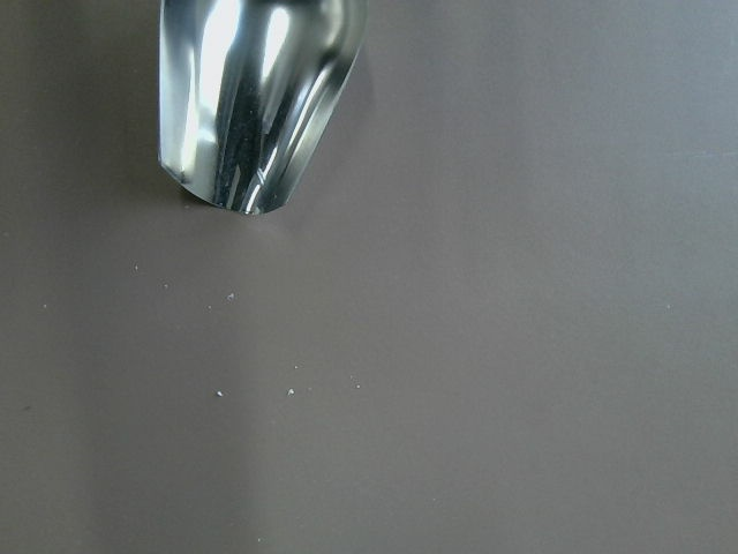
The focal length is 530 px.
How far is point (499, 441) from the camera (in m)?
0.31
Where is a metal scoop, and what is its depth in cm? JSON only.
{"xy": [254, 92], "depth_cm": 27.0}
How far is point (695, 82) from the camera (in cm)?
29.9
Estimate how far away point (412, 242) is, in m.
0.30
